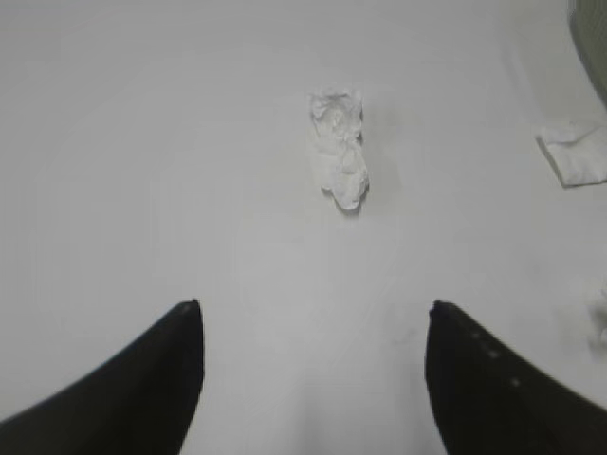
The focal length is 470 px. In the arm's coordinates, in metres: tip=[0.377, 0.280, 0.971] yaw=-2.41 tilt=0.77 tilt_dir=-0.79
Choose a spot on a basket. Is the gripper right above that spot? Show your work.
Basket: at (593, 43)
Spot straight below the gripper: (320, 379)
Error right in the picture ≈ 0.214 m
Error up in the picture ≈ 0.250 m
Picture right, in the arm's axes = (cos(yaw), sin(yaw)) = (cos(-2.41), sin(-2.41)) = (-0.744, -0.668)
Picture up, in the arm's axes = (-sin(yaw), cos(yaw)) = (0.668, -0.744)
Move = error right × picture right + error up × picture up = 0.214 × (-0.744, -0.668) + 0.250 × (0.668, -0.744) = (0.008, -0.329) m
Goal = tip + move = (0.377, 0.280) + (0.008, -0.329) = (0.385, -0.049) m
Distance to move = √(0.008² + (-0.329)²) = 0.329 m
Lined up (within 0.02 m)? 0.329 ≥ 0.02, so no
